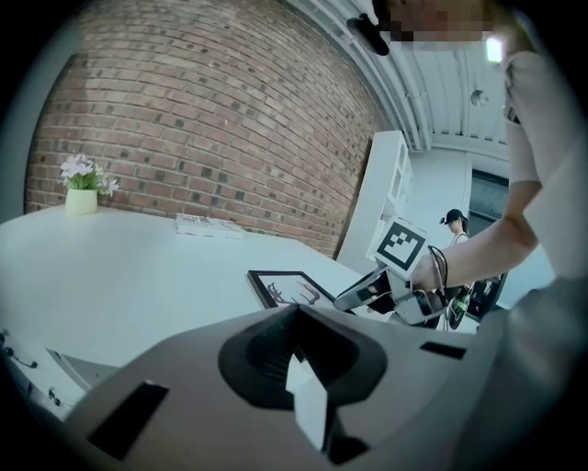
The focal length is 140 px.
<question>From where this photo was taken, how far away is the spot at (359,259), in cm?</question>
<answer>108.9</answer>
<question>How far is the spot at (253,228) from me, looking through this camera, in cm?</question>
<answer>74.1</answer>
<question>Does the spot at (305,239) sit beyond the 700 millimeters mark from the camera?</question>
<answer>Yes</answer>
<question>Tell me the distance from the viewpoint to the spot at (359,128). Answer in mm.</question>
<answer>1015</answer>
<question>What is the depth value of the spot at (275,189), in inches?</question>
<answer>29.5</answer>
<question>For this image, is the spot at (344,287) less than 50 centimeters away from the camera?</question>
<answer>Yes</answer>
